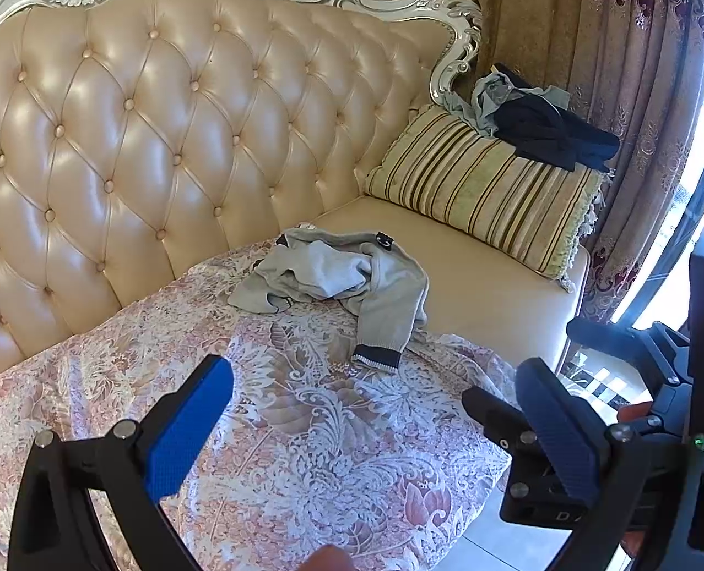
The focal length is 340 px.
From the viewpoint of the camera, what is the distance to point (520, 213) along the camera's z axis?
645 millimetres

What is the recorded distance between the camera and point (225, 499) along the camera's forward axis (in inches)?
12.11

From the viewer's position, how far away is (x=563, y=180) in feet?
2.088

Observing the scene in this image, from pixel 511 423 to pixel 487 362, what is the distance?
0.378 m

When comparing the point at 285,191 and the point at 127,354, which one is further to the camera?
the point at 285,191

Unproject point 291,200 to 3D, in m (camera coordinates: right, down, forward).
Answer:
(-0.152, -0.210, 0.815)

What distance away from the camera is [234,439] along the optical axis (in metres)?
0.370

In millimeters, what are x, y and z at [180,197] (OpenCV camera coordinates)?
(-347, -171, 600)

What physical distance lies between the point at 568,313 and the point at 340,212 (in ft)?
2.007

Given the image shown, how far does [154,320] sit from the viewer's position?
0.530 m

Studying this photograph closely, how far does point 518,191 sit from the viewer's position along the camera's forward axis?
26.01 inches

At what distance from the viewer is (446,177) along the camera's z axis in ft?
2.461

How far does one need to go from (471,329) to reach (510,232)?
0.253 m

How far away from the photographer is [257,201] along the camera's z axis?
746 millimetres

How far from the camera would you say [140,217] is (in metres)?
0.551

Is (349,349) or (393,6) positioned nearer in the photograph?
(349,349)

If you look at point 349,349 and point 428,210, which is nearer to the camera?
point 349,349

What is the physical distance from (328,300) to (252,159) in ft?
1.178

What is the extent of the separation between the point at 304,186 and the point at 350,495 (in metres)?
0.700

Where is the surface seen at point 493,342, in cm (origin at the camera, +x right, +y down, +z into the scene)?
(23.6, 9.8, 52.5)

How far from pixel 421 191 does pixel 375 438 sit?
0.597 metres
